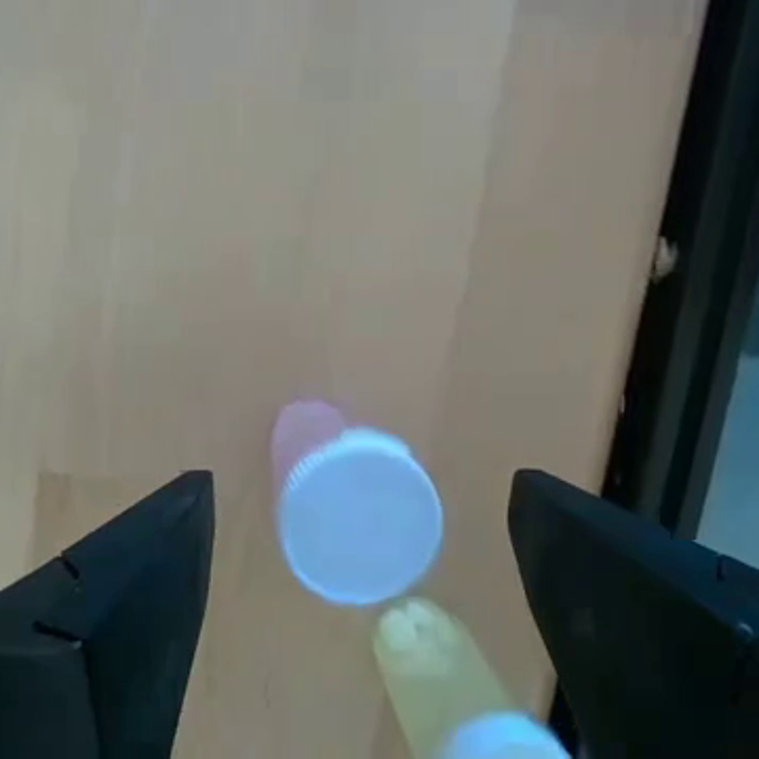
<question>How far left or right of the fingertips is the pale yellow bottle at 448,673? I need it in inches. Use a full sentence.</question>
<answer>The left-right offset of the pale yellow bottle at 448,673 with respect to the end effector is 0.9 in to the right.</answer>
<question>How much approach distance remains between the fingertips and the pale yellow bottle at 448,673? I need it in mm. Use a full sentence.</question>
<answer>For the fingertips to be even with the pale yellow bottle at 448,673, the arm must advance 18 mm.</answer>
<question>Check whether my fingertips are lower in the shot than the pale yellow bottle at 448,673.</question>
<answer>No.</answer>
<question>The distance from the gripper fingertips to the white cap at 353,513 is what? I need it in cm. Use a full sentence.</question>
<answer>The separation between the fingertips and the white cap at 353,513 measures 0.3 cm.</answer>
